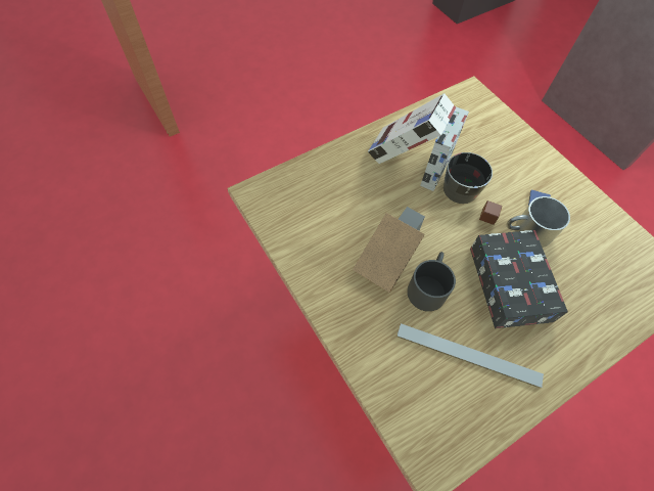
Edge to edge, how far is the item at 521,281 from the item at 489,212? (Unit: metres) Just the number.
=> 0.056
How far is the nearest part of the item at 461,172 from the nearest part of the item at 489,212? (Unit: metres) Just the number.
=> 0.024
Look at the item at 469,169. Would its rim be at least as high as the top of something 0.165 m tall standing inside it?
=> Nope.
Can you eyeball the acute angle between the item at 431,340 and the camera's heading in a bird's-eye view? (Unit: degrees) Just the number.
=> 72
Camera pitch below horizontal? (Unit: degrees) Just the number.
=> 61
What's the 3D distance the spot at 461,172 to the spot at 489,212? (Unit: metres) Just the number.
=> 0.140
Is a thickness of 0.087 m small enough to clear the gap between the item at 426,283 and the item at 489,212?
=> Yep.
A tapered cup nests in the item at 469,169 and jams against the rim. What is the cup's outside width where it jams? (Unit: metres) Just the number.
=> 0.100
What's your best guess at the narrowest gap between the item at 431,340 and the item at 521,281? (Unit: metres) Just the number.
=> 0.062
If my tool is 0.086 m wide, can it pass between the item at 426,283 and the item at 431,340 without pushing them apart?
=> Nope.
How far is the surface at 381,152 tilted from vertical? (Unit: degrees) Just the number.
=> 0
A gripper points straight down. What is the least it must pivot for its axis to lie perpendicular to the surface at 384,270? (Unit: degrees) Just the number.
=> 29
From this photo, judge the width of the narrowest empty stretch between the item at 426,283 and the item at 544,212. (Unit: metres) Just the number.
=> 0.177
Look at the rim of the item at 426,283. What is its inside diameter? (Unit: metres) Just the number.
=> 0.077
